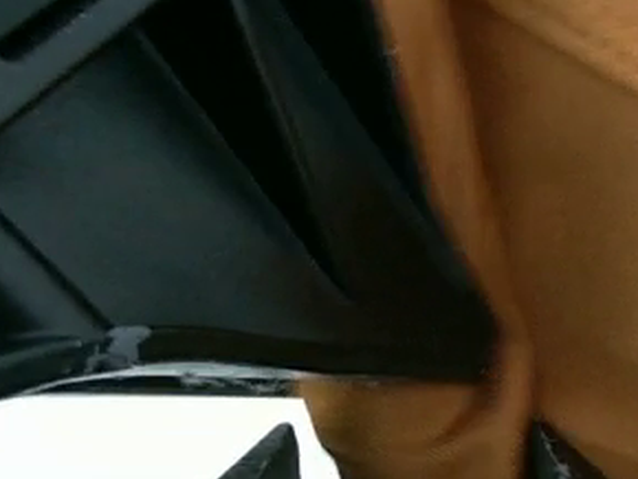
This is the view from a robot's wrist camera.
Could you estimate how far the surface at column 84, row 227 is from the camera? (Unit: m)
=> 0.084 metres or so.
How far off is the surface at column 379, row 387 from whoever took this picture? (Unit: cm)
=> 12.9 centimetres or so.
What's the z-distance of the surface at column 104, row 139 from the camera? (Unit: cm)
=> Estimated at 8.8 centimetres.
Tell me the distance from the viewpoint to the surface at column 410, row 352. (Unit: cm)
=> The depth is 12.3 centimetres.
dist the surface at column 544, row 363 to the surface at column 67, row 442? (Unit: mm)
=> ~142 millimetres
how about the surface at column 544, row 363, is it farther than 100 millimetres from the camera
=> yes
